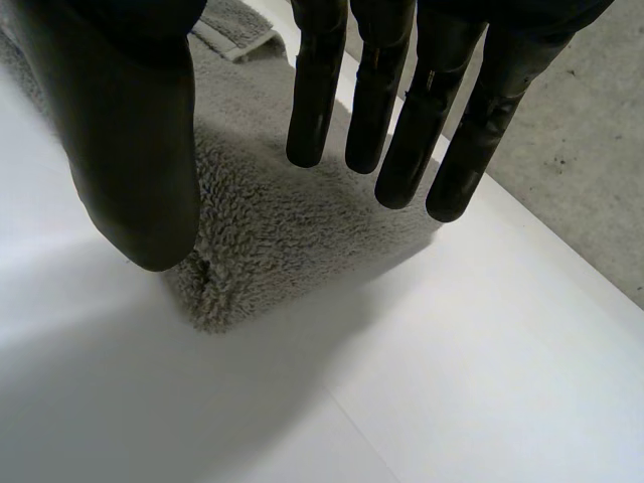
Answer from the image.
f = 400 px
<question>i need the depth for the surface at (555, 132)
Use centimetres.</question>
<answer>54.6</answer>
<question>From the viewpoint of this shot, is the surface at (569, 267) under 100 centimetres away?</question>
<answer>Yes</answer>
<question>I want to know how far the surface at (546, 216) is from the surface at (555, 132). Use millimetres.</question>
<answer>119</answer>
